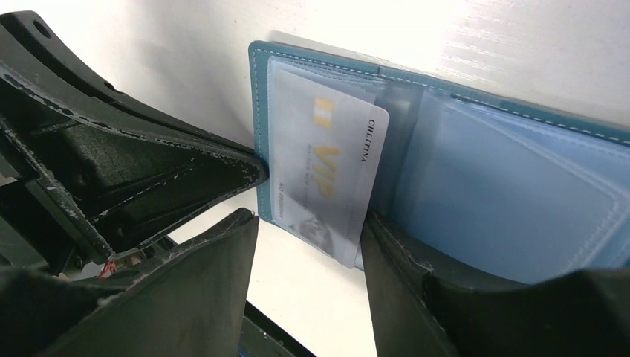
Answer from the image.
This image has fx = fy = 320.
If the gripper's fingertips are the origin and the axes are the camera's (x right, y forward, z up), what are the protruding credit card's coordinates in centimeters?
0.9, -1.6, 3.9
